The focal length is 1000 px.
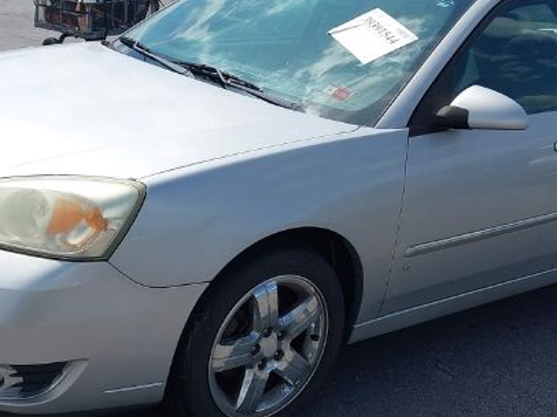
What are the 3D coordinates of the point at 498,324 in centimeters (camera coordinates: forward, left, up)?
(508, -112, -59)

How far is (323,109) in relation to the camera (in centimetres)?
387

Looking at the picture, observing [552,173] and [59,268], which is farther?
[552,173]

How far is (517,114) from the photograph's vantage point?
384cm

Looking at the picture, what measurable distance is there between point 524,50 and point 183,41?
1.52m

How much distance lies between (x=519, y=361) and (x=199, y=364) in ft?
6.35

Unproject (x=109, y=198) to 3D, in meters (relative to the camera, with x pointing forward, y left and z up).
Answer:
(3.06, 0.52, 0.03)

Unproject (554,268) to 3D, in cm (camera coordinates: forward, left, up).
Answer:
(484, -133, -29)

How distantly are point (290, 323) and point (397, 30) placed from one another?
1.36 m

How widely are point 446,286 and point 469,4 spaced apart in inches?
46.5

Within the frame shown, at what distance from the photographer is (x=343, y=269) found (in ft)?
12.5

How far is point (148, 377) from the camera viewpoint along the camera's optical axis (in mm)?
3212

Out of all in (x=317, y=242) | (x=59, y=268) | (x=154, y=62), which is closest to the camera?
(x=59, y=268)

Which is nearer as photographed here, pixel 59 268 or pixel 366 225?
pixel 59 268

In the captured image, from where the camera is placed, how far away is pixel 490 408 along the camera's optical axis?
415cm

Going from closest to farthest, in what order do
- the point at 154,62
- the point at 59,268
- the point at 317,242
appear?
the point at 59,268
the point at 317,242
the point at 154,62

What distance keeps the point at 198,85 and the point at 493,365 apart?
1.86 m

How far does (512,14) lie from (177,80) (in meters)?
1.48

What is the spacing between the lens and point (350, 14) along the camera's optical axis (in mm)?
4350

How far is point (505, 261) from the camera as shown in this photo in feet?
14.6

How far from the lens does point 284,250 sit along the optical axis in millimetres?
3476

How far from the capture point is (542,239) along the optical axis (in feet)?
15.1
